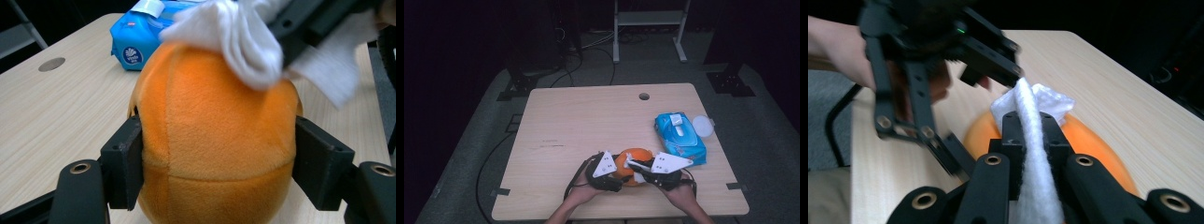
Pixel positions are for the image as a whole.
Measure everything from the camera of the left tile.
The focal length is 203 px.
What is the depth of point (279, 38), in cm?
7.2
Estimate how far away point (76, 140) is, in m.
0.238
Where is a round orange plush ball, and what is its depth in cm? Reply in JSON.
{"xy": [217, 135], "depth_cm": 7.1}
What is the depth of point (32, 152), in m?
0.235
